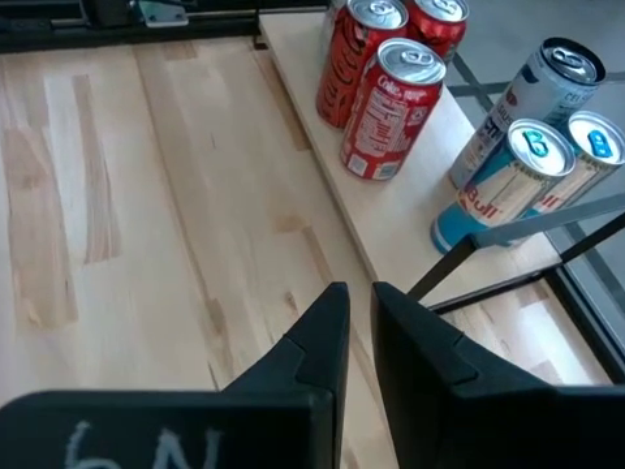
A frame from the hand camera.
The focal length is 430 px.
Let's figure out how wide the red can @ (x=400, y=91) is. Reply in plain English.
Measured across, the red can @ (x=400, y=91) comes to 0.061 meters.
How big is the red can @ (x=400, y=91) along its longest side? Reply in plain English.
The longest side of the red can @ (x=400, y=91) is approximately 0.126 meters.
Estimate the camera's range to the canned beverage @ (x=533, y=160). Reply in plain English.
The depth of the canned beverage @ (x=533, y=160) is 0.291 meters.
